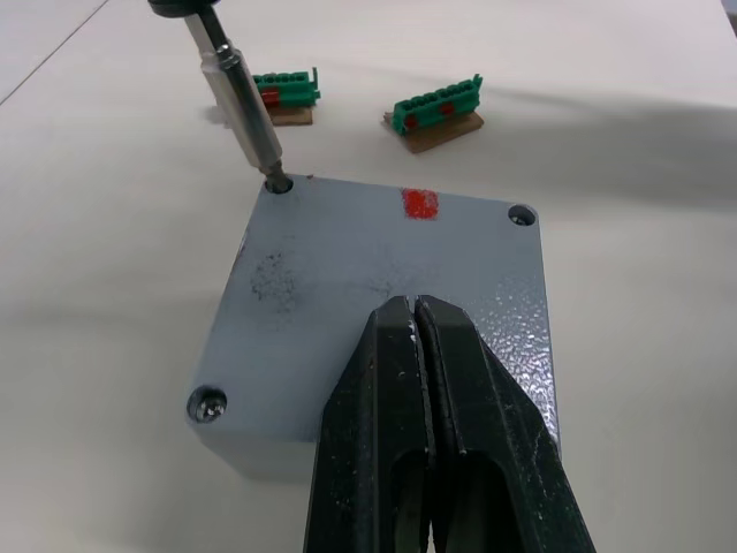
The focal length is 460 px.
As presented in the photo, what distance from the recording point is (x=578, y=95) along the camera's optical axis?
271mm

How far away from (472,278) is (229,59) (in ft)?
0.260

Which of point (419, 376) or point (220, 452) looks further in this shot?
point (220, 452)

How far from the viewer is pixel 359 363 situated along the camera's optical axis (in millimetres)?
81

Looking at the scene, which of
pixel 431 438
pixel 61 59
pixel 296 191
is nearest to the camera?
pixel 431 438

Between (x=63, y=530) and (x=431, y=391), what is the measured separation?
0.134m

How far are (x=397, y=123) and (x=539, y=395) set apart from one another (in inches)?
6.86

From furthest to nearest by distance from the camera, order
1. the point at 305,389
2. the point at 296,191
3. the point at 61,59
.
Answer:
1. the point at 61,59
2. the point at 296,191
3. the point at 305,389

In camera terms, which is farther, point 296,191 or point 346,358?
point 296,191

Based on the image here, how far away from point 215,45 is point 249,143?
29 millimetres

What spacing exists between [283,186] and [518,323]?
70 millimetres

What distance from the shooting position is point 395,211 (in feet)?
0.386

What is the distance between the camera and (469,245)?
4.52 inches

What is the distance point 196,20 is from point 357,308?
0.070 metres

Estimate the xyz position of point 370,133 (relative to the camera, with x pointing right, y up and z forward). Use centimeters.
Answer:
(0.1, 7.6, 24.3)

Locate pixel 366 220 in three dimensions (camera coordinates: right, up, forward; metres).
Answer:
(0.000, 0.014, 0.115)

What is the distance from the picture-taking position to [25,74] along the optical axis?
0.257m

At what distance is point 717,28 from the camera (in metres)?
0.328

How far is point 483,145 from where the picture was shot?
0.794 ft

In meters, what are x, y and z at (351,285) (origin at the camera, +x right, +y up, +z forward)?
(-0.004, -0.002, 0.104)

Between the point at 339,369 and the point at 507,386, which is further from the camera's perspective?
the point at 339,369

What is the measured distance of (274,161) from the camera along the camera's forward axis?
0.132 m

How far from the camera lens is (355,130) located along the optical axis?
0.243 metres
